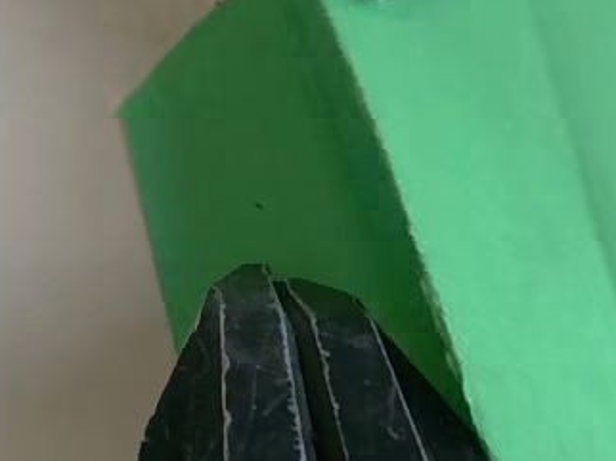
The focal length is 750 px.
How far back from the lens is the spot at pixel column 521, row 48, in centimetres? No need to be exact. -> 11 cm.
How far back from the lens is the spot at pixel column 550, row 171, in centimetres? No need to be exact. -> 10 cm.
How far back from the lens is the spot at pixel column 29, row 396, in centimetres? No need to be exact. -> 10 cm.
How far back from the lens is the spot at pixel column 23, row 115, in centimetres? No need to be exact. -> 12 cm.
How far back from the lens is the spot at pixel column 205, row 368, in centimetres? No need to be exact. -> 7 cm.
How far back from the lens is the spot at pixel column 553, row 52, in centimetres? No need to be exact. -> 11 cm.
